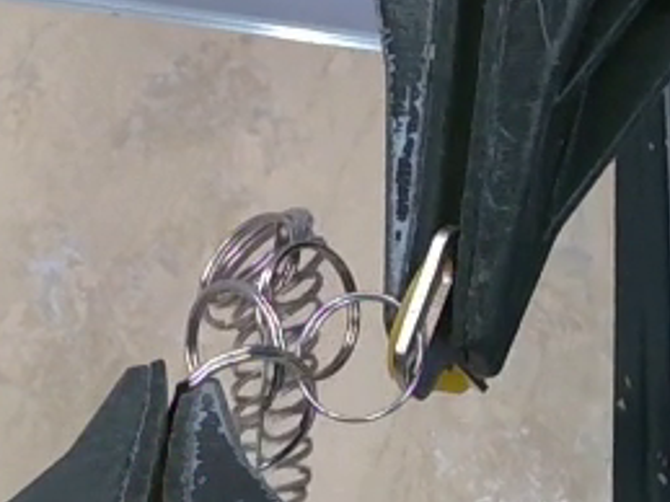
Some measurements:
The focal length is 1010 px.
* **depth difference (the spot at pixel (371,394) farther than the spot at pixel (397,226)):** 17 in.
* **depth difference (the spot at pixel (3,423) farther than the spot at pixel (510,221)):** 17 in.
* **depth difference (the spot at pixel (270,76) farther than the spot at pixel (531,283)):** 22 in.
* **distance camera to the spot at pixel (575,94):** 6 in.
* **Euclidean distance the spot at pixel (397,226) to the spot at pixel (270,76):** 23 in.
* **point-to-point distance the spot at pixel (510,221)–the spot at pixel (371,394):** 18 in.
